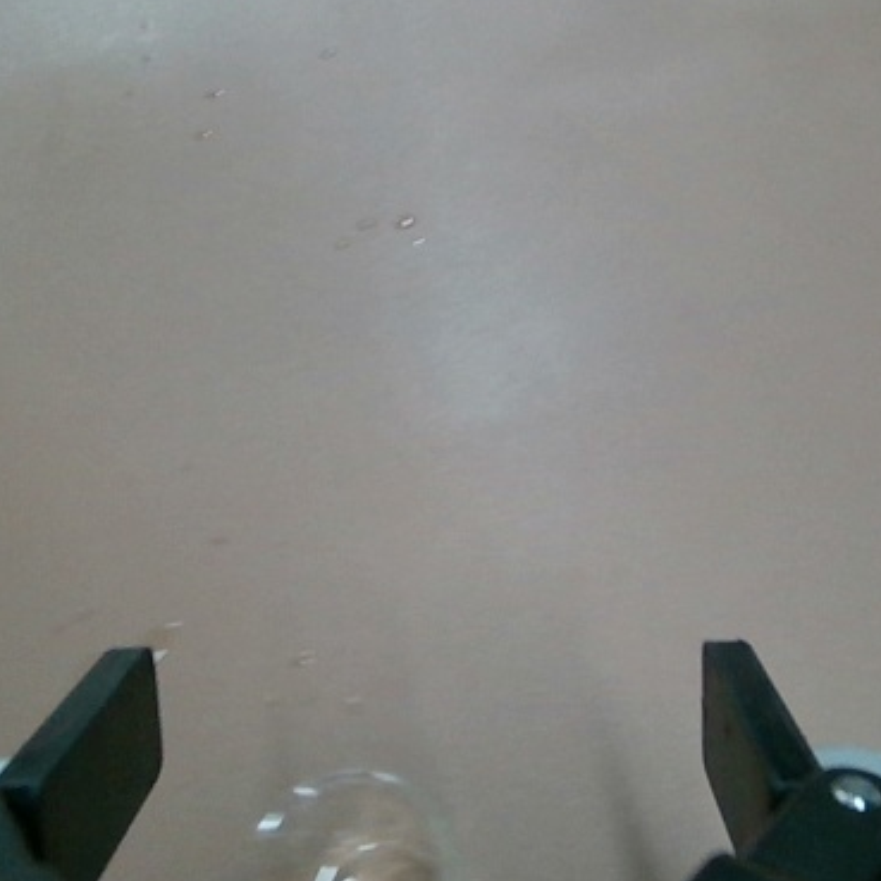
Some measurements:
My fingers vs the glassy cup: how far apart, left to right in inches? left 1.2 in
